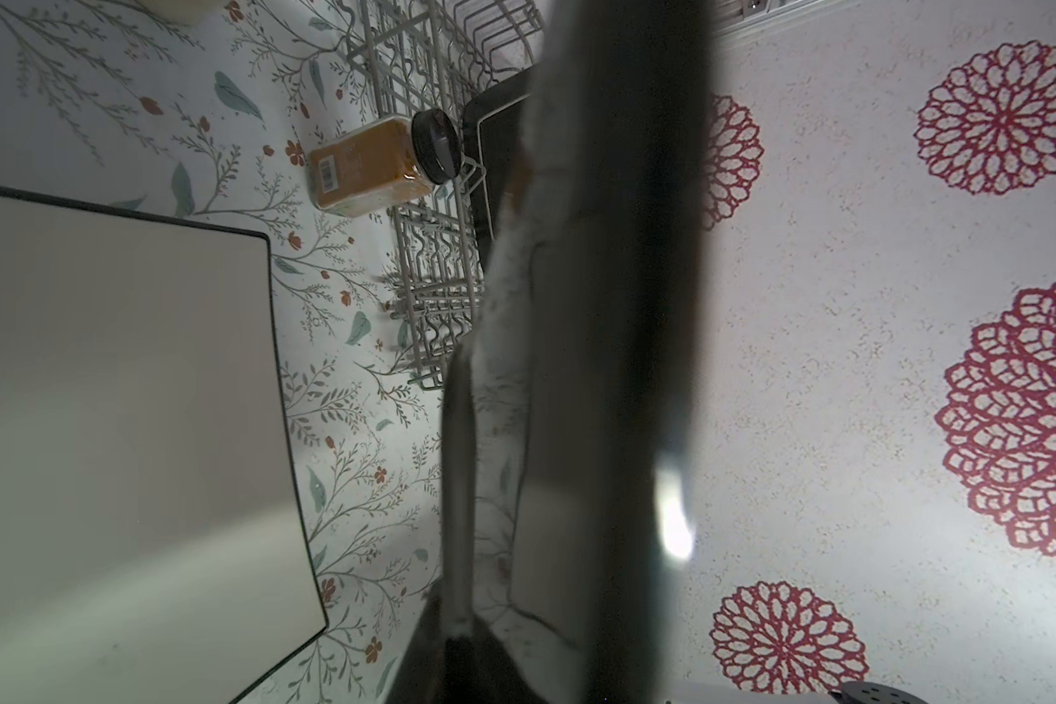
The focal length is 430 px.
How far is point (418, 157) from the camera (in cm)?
28.0
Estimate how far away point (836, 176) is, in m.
0.620
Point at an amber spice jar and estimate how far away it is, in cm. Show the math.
Location: (382, 167)
Edges: (309, 185), (458, 141)
Apparent size = √((458 - 309)² + (185 - 141)²) = 155 px
Real size ≈ 11.3 cm
Depth = focal length · real size / apparent size = 430 · 11.3 / 155 = 31.3 cm
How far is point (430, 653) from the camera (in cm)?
6.9
